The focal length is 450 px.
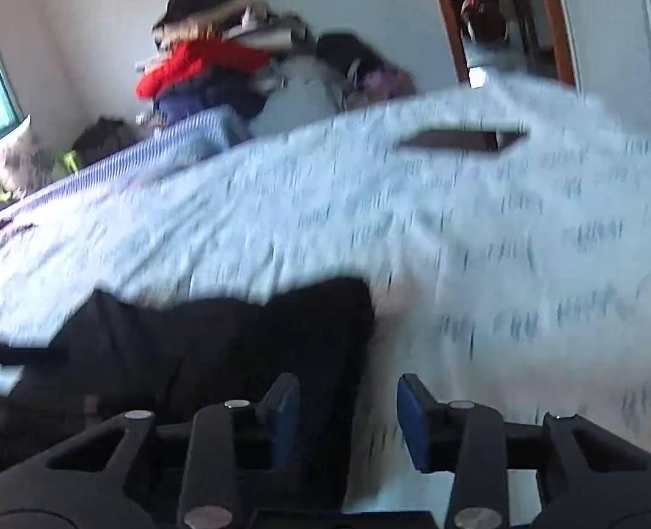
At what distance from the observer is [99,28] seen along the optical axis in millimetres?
2507

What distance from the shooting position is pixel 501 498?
2.29 inches

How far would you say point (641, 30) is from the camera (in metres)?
0.68

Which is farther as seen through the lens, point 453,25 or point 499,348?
point 453,25

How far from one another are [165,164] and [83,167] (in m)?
1.71

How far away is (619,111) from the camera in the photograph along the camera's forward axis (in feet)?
3.18

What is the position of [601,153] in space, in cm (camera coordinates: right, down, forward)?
(23.3, -9.7, 32.8)

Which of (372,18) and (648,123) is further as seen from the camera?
(372,18)

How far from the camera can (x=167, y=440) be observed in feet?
0.27

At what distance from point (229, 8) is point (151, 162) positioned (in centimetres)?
135.1

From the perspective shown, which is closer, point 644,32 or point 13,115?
point 644,32

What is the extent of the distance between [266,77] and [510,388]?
219.9 cm

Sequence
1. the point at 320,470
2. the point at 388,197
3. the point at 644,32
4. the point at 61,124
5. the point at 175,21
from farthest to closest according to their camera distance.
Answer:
the point at 61,124, the point at 175,21, the point at 644,32, the point at 388,197, the point at 320,470

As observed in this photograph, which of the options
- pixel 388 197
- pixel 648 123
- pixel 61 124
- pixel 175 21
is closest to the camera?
pixel 388 197

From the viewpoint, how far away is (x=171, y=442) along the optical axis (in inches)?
3.29

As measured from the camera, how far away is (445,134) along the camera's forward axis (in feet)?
1.62

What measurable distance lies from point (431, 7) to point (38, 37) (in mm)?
2637

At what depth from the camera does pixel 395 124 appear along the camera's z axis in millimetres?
591

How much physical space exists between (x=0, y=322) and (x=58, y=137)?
8.983ft

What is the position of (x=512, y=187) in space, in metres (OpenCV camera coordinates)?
(0.144, -0.060, 0.328)

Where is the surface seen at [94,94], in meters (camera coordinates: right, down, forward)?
(-1.636, -1.211, 2.774)

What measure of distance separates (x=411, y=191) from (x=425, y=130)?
0.18 m

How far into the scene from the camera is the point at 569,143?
1.191ft
